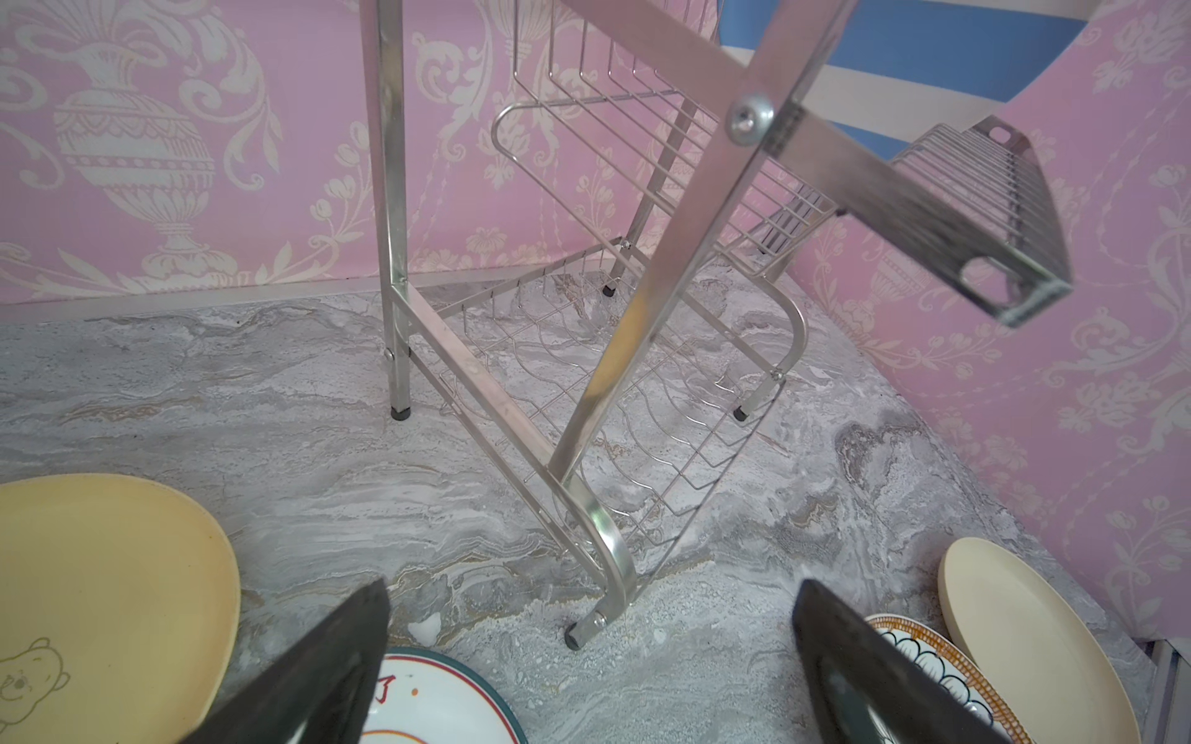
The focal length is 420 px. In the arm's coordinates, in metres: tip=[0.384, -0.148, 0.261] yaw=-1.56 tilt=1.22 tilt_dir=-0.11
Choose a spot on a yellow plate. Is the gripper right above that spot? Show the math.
Yellow plate: at (109, 580)
Spot straight below the gripper: (467, 710)
Offset right in the picture ≈ -0.218 m
Offset up in the picture ≈ 0.054 m
Picture right, in the arm's axes = (cos(yaw), sin(yaw)) = (cos(-1.56), sin(-1.56)) = (0.011, -1.000)
Picture up, in the arm's axes = (-sin(yaw), cos(yaw)) = (1.000, 0.011)
Move = offset right × picture right + offset up × picture up = -0.218 × (0.011, -1.000) + 0.054 × (1.000, 0.011) = (0.052, 0.219) m
Goal = tip + move = (0.384, -0.148) + (0.052, 0.219) = (0.436, 0.071) m
Length of the move = √(0.052² + 0.219²) = 0.225 m
Lined up (within 0.02 m)? 0.225 ≥ 0.02, so no
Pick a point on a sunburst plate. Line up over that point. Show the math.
Sunburst plate: at (438, 702)
Spot straight below the gripper: (467, 710)
Offset right in the picture ≈ -0.018 m
Offset up in the picture ≈ 0.003 m
Picture right, in the arm's axes = (cos(yaw), sin(yaw)) = (cos(-1.56), sin(-1.56)) = (0.011, -1.000)
Picture up, in the arm's axes = (-sin(yaw), cos(yaw)) = (1.000, 0.011)
Move = offset right × picture right + offset up × picture up = -0.018 × (0.011, -1.000) + 0.003 × (1.000, 0.011) = (0.003, 0.018) m
Goal = tip + move = (0.384, -0.148) + (0.003, 0.018) = (0.387, -0.130) m
Length of the move = √(0.003² + 0.018²) = 0.018 m
Lined up before the move (within 0.02 m)? 0.018 < 0.02, so yes
